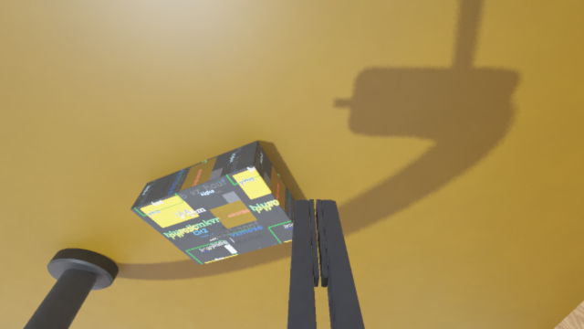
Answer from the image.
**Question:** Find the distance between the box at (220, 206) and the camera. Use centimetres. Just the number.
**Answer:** 26.5

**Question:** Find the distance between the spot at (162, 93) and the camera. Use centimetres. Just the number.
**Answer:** 23.4

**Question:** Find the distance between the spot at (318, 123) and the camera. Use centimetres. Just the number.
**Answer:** 25.2

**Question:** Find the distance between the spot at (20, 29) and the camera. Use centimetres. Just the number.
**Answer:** 20.2

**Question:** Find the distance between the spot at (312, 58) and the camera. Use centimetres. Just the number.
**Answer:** 21.4

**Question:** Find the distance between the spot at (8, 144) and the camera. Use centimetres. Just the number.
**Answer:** 27.0

